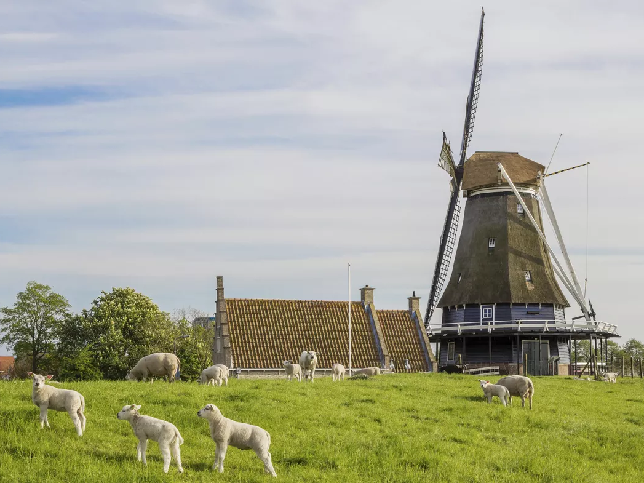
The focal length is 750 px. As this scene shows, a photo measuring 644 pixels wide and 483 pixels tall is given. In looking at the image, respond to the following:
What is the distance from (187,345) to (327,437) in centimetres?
5101

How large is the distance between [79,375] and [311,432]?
4342cm

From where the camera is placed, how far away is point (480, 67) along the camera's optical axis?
62978 mm

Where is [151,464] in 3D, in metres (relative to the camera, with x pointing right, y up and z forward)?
(-3.25, -4.26, 14.33)

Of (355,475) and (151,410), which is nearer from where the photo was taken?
(355,475)

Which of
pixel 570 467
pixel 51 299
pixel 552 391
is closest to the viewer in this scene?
pixel 570 467

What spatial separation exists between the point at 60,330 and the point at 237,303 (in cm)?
2301

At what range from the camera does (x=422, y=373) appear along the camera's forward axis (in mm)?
40998

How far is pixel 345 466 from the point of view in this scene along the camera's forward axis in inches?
638

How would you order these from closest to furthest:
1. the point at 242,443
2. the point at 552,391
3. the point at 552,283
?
the point at 242,443 → the point at 552,391 → the point at 552,283

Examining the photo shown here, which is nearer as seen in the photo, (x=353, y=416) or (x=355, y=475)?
(x=355, y=475)

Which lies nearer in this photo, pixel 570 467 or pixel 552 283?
pixel 570 467

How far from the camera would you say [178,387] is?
71.6 feet

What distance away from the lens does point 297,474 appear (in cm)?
1529

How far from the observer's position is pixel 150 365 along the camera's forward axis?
25.2m

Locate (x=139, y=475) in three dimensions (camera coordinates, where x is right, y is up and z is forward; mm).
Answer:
(-3306, -4241, 13600)

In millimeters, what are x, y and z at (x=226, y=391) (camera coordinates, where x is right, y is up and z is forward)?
(-2773, -4367, 21876)

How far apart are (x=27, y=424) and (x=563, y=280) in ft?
153

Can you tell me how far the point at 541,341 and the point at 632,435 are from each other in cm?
3176

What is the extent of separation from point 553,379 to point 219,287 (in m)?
20.6

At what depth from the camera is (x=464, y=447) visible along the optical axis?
1897cm

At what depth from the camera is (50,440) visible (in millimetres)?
15384

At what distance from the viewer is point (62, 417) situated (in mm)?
16735
